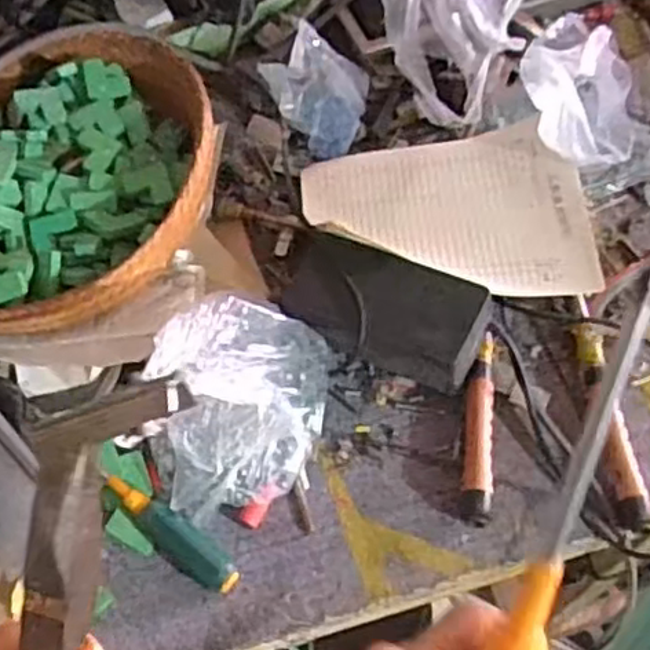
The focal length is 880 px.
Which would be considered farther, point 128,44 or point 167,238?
point 128,44

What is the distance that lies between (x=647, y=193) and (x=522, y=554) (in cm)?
40.3

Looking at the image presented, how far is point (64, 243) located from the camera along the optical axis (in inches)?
29.66

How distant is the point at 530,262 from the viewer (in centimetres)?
80.6

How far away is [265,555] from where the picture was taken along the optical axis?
698 mm

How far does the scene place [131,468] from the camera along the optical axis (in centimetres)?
72.0

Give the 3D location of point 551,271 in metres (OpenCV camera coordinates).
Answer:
(0.201, -0.047, 0.799)

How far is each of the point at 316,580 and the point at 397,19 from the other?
1.830 ft

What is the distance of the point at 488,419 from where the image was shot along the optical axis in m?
0.737

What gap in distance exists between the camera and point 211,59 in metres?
0.912

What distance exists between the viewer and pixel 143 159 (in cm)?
80.0

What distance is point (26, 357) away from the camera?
2.482 ft

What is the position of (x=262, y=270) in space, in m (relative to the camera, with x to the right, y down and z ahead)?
(-0.060, -0.051, 0.830)

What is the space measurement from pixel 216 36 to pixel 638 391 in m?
0.555

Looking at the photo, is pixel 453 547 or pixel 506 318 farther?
pixel 506 318

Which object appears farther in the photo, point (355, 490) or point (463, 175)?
point (463, 175)

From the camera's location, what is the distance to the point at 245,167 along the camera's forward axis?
0.895 m

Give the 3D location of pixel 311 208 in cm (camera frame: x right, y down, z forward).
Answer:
(-1.3, -11.1, 84.7)

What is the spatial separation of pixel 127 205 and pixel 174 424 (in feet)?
0.730

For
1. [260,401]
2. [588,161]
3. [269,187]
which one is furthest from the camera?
[269,187]

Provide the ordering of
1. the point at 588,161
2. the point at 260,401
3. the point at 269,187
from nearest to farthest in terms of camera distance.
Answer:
the point at 260,401 → the point at 588,161 → the point at 269,187

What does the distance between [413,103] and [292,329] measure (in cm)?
31.1

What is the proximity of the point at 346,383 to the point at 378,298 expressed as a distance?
0.296 ft
